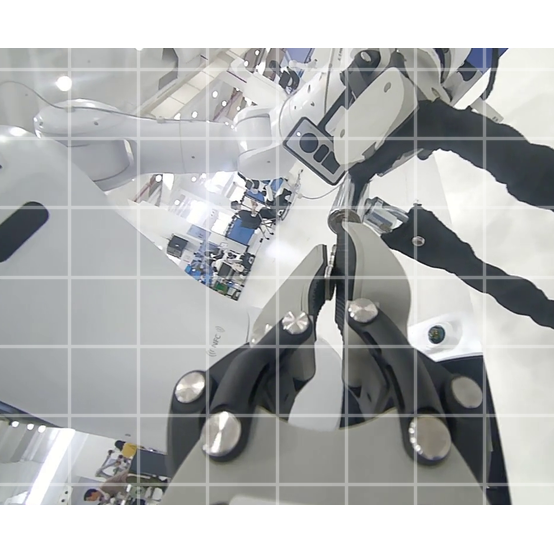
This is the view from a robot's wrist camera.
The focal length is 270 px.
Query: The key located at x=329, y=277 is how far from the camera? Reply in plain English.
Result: Close to 4.3in.
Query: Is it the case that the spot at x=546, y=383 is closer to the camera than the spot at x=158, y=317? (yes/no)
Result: Yes.
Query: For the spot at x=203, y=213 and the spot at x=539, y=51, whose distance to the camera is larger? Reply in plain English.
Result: The more distant is the spot at x=203, y=213.
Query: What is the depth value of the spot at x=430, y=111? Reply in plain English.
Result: Estimated at 4.8in.
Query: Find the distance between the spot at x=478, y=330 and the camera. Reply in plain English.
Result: 11.6in or so.
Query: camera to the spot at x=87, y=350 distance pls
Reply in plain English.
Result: Approximately 11.5in.
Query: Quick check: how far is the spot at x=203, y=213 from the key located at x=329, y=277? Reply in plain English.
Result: Just about 204.8in.
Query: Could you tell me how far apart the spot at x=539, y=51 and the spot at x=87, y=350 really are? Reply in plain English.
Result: approx 28.5in
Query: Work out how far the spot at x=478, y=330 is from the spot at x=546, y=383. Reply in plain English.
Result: Somewhere around 3.3in.
